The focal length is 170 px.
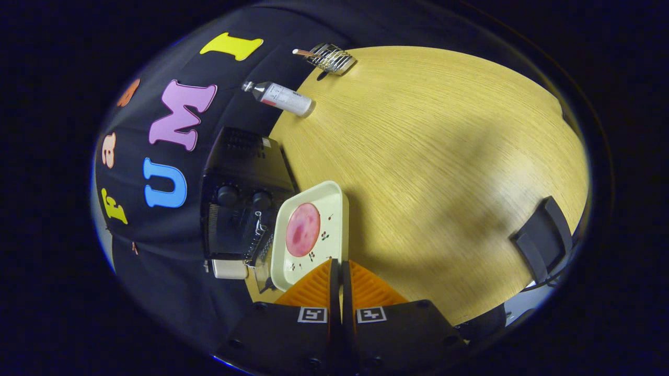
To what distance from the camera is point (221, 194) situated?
0.23m

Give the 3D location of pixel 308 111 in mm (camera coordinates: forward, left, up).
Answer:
(371, 76, 236)

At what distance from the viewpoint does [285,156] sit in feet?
1.41

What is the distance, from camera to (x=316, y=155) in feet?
1.07

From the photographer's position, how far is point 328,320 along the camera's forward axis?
0.183 feet

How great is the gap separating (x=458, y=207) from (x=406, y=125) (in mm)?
132

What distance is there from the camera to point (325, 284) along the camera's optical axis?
10.0 cm

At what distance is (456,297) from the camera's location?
0.362 ft

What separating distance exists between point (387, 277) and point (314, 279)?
116 millimetres

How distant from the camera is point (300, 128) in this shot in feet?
1.31

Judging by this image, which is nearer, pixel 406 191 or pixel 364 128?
pixel 406 191

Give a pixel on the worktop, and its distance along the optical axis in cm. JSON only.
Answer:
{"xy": [444, 156], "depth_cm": 15.5}

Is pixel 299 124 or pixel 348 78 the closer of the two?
pixel 348 78

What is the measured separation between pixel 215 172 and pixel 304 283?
23.2 centimetres

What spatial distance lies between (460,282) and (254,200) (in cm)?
32.7

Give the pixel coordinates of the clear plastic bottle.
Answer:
[282,97]

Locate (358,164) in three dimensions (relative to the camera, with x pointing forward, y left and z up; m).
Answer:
(0.245, -0.028, 0.050)

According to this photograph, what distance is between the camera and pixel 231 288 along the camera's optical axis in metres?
0.74

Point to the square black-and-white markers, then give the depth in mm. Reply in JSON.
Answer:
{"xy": [312, 314], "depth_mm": 60}

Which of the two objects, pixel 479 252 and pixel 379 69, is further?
pixel 379 69
